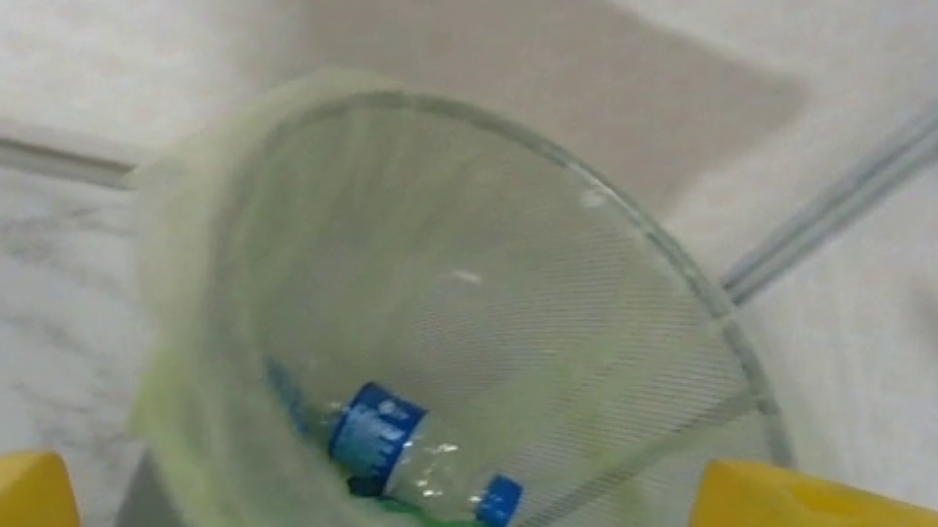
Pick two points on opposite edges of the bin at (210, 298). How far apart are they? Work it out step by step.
True size ~ 27.7 cm
Edges: (137, 405), (778, 405)
Size in pixels = 778 - 137 = 641 px
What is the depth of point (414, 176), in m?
0.407
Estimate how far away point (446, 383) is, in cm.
50.5
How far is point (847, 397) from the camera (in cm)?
81.1
